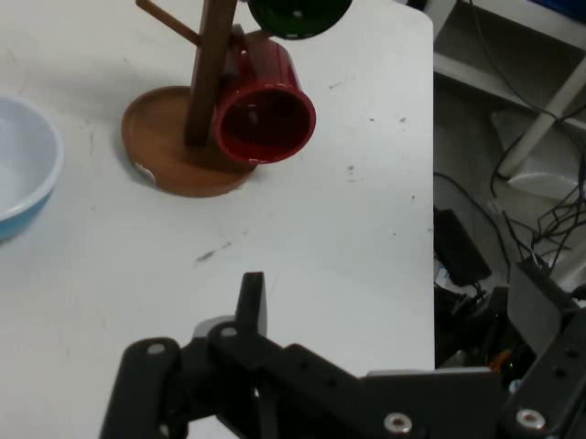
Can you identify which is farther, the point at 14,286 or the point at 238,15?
the point at 238,15

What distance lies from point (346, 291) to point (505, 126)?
1261 mm

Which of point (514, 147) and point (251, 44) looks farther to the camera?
point (514, 147)

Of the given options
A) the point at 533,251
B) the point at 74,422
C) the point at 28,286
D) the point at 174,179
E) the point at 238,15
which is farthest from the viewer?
the point at 533,251

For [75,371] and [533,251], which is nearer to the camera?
[75,371]

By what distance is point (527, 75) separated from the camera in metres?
1.505

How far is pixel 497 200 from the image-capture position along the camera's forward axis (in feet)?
4.983

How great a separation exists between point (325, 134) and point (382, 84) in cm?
14.8

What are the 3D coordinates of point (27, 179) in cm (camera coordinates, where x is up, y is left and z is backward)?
(3.5, 23.8, -49.8)

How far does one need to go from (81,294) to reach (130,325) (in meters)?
0.051

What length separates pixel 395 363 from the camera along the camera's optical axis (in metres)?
0.536

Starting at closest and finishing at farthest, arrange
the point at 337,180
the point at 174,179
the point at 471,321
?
1. the point at 174,179
2. the point at 337,180
3. the point at 471,321

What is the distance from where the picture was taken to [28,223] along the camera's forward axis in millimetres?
474

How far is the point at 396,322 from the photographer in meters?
0.562

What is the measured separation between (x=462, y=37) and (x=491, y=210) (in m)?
0.475

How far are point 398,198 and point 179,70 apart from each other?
0.304 meters

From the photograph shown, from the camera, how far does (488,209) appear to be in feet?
4.882

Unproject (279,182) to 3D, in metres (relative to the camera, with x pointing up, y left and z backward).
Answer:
(0.041, 0.016, -0.618)

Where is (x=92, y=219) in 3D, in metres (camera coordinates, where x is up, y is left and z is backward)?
(-0.001, 0.189, -0.523)

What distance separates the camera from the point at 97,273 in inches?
19.50

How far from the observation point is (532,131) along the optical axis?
1475 millimetres

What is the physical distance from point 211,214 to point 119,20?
0.299m

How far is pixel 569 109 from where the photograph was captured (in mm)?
1497
